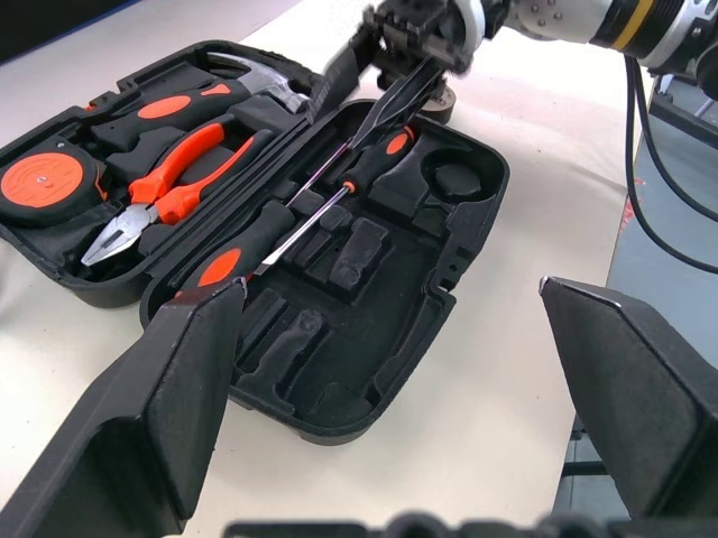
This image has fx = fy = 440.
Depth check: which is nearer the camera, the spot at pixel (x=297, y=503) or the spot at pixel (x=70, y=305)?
spot at pixel (x=297, y=503)

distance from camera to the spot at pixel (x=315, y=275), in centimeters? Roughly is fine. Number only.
26

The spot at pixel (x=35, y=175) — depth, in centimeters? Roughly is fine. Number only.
26

